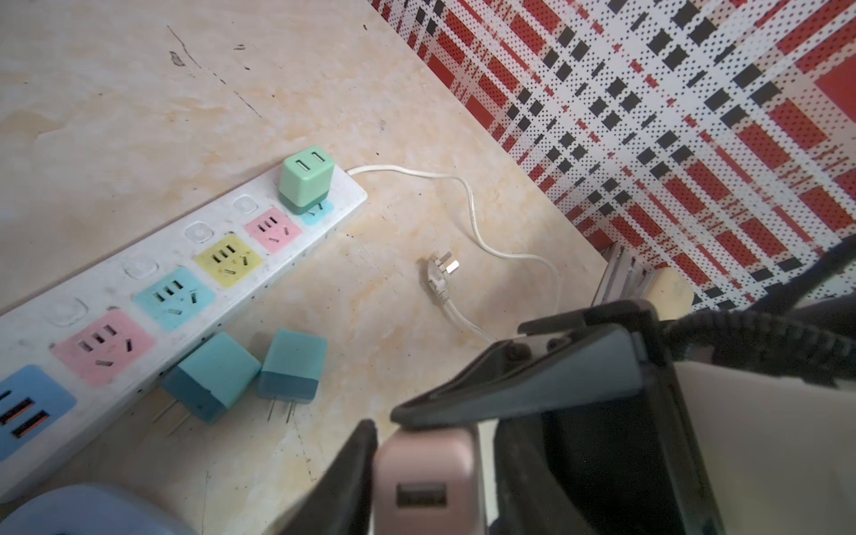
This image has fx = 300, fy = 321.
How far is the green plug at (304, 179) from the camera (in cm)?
25.1
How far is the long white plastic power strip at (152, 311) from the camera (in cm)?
19.6
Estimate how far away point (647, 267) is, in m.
0.583
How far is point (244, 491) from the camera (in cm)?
20.6
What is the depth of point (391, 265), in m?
0.337
